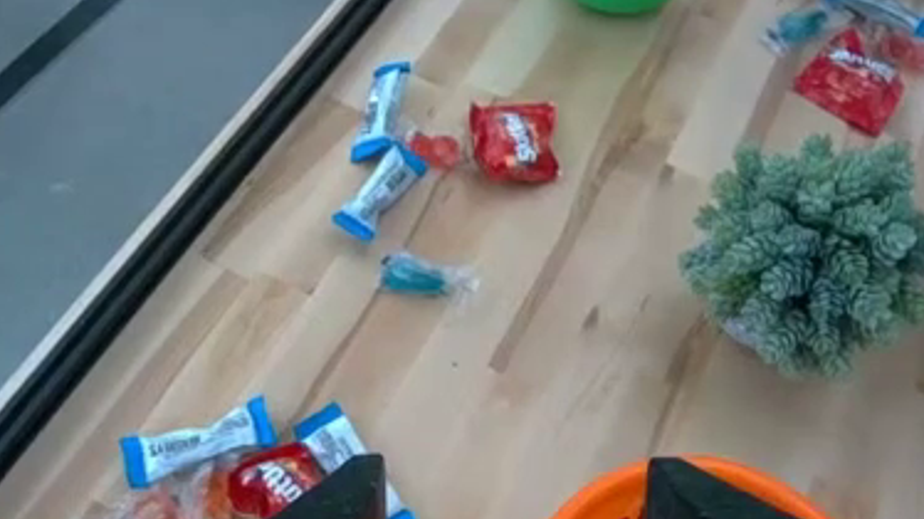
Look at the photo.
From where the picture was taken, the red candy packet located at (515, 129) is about 608mm away.
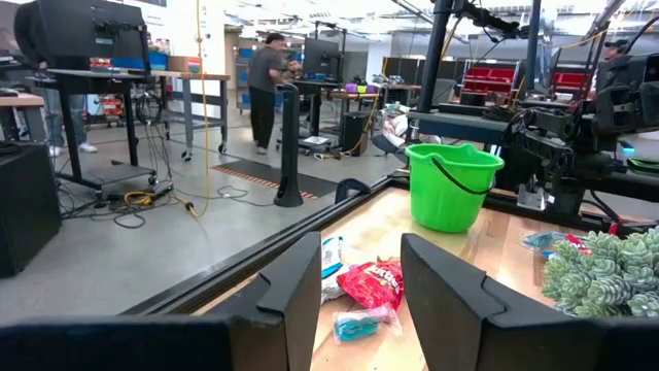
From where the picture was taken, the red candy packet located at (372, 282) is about 382mm away.
